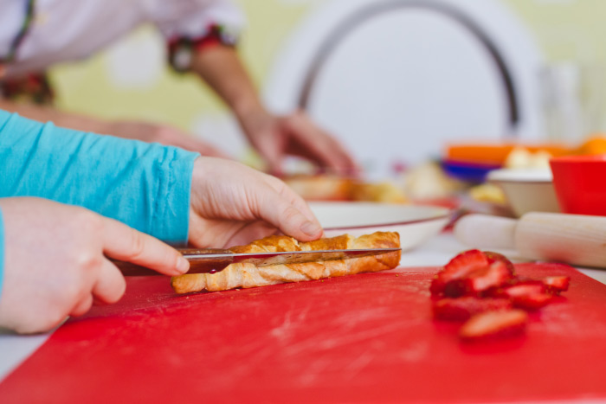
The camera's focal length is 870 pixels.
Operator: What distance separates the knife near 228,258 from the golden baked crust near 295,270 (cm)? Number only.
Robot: 4.7
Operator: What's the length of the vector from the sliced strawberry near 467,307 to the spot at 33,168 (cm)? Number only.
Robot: 29.0
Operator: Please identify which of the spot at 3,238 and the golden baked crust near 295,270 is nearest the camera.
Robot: spot at 3,238
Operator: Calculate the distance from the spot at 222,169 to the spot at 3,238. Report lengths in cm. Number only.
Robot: 15.4
